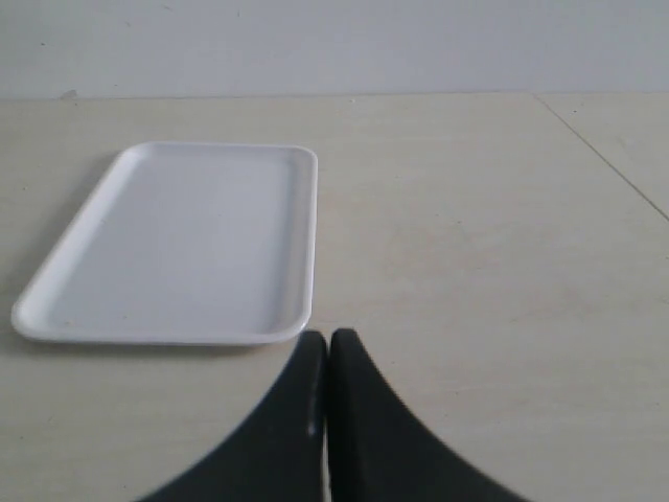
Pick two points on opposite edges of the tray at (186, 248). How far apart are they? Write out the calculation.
Physical size: about 19.6 cm
Edges: (59, 240), (313, 247)
Size in pixels = sqrt((313 - 59)^2 + (247 - 240)^2) = 254 px
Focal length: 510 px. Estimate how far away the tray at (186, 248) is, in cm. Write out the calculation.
Distance from the camera = focal length * physical size / size in pixels = 510 * 19.6 / 254 = 39.4 cm
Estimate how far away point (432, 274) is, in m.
0.396
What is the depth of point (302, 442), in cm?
7.3
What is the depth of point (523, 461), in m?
0.279
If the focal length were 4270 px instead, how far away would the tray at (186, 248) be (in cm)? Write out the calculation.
Distance from the camera = focal length * physical size / size in pixels = 4270 * 19.6 / 254 = 329.5 cm
